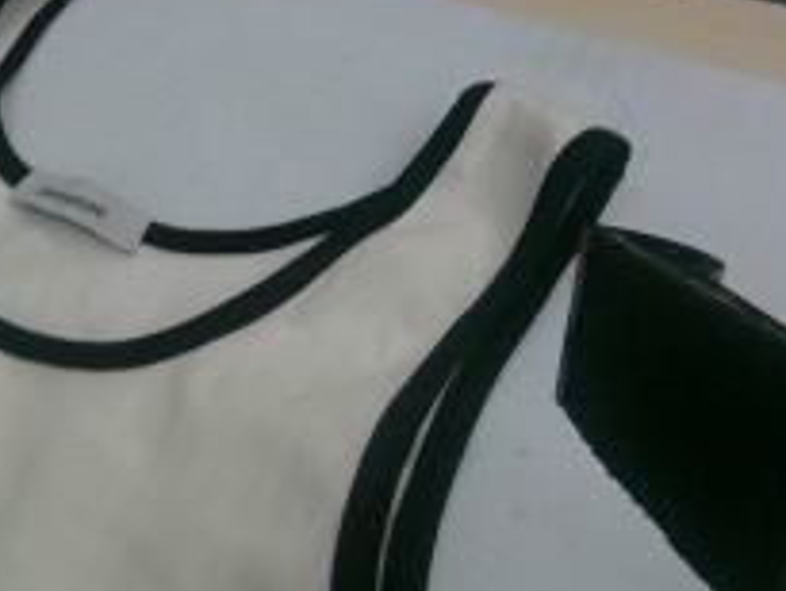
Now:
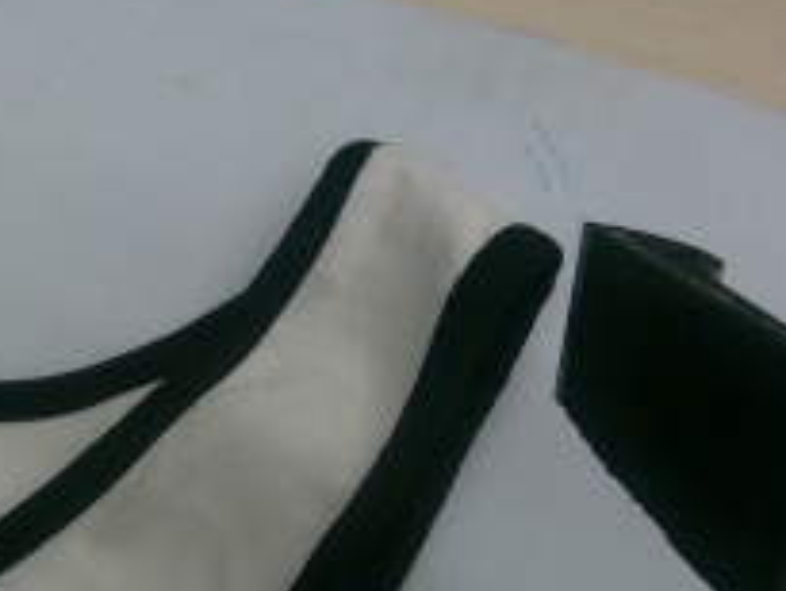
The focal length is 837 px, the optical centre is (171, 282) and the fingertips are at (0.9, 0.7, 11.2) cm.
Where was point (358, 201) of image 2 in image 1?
[482, 119]
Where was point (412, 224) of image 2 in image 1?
[521, 132]
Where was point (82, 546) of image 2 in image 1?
[284, 324]
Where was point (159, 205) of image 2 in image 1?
[329, 130]
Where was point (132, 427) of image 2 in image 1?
[313, 258]
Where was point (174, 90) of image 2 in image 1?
[339, 64]
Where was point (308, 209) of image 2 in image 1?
[444, 124]
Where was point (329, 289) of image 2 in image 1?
[460, 176]
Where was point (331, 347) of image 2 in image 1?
[459, 213]
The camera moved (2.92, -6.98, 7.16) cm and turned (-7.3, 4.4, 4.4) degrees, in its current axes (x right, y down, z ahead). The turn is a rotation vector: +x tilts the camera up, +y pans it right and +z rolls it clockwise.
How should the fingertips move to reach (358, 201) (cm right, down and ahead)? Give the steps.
Match in image 1: (482, 119)
Lens distortion: small
Corrected for the turn = (482, 119) rotated by (7.3, -4.4, -4.4) degrees = (403, -11)
Parallax in y = -11 - 201 = -212 px
Pixels from centre = -11 - 282 = -293 px
Depth = (focal length × move down - pixels from centre × move ahead) / parallax = (837 × (-6.98) - (-293) × 7.16) / (-212) = (-5842.26 - (-2097.88)) / (-212) = -3744.38 / (-212) = 17.7 cm
Right of the camera = (x - centre x) × depth / focal length = (358 - 171) × 17.7 / 837 = 4.0 cm
Down from the camera = (y - centre y) × depth / focal length = (201 - 282) × 17.7 / 837 = -1.7 cm
From the fingertips = (right, down, depth) - fingertips = (4.0, -1.7, 17.7) - (0.9, 0.7, 11.2) = (3.1, -2.4, 6.5) cm
Between the fingers? no
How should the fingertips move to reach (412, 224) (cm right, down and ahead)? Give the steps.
Match in image 1: (521, 132)
Lens distortion: small
Corrected for the turn = (521, 132) rotated by (7.3, -4.4, -4.4) degrees = (441, 0)
Parallax in y = 0 - 224 = -224 px
Pixels from centre = 0 - 282 = -282 px
Depth = (focal length × move down - pixels from centre × move ahead) / parallax = (837 × (-6.98) - (-282) × 7.16) / (-224) = (-5842.26 - (-2019.12)) / (-224) = -3823.14 / (-224) = 17.1 cm
Right of the camera = (x - centre x) × depth / focal length = (412 - 171) × 17.1 / 837 = 4.9 cm
Down from the camera = (y - centre y) × depth / focal length = (224 - 282) × 17.1 / 837 = -1.2 cm
From the fingertips = (right, down, depth) - fingertips = (4.9, -1.2, 17.1) - (0.9, 0.7, 11.2) = (4.0, -1.9, 5.9) cm
Between the fingers? no
